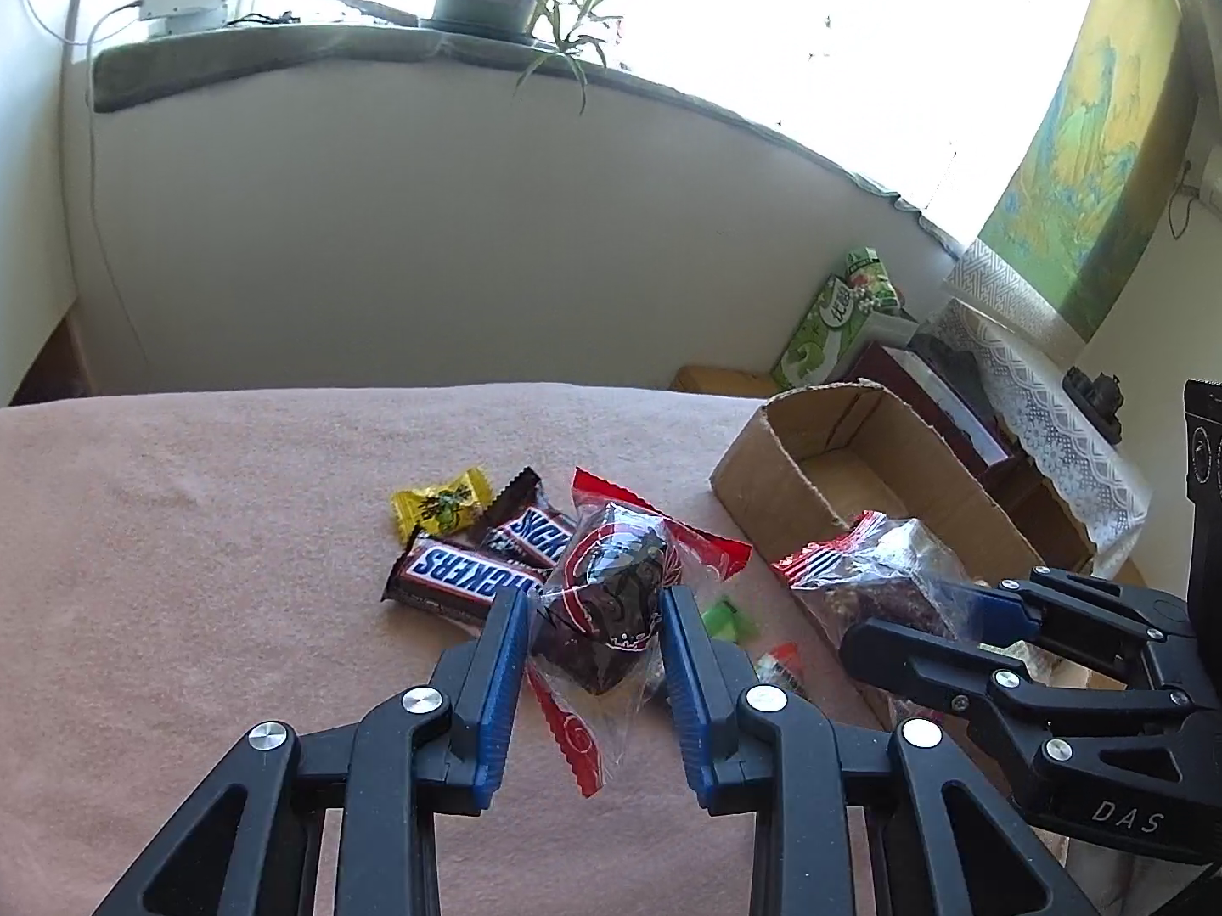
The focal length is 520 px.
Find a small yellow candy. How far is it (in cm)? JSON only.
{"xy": [445, 509], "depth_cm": 22.5}
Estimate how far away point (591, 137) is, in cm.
54.2
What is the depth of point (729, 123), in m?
0.573
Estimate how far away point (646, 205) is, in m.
0.639
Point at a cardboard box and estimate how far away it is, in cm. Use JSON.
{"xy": [823, 456], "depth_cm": 35.9}
